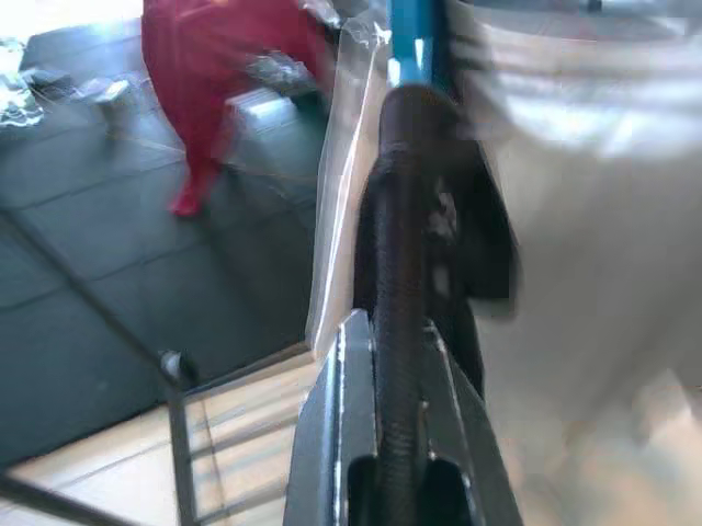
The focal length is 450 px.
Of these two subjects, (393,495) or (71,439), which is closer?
(393,495)

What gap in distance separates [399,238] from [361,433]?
3.7cm

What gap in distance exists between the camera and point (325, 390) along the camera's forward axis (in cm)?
7.6

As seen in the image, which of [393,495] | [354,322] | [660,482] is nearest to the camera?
[393,495]

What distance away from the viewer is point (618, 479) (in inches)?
31.86

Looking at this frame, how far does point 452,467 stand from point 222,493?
0.896 meters

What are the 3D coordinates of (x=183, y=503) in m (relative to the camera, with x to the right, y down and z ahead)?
(-0.286, 0.405, 0.747)

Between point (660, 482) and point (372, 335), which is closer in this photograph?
point (372, 335)

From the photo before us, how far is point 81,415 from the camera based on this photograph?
920 mm

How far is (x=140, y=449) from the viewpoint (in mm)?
880

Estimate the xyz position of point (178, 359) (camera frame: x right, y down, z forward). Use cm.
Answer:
(-36.9, 20.5, 93.7)

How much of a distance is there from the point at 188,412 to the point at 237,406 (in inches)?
4.07

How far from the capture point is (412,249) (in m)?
0.086

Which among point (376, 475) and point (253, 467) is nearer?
point (376, 475)

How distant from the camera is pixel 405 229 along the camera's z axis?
8.9cm

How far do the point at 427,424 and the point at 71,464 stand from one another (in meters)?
1.058

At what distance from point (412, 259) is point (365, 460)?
3.7 cm

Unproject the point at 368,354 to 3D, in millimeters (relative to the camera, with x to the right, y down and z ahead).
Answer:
(2, 17, 82)

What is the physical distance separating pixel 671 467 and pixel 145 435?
1002mm

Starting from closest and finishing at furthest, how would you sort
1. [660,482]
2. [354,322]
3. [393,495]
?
[393,495] < [354,322] < [660,482]

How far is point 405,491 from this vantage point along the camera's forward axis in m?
0.065

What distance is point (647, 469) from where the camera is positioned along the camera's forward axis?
814 mm

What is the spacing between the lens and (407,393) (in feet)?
0.236
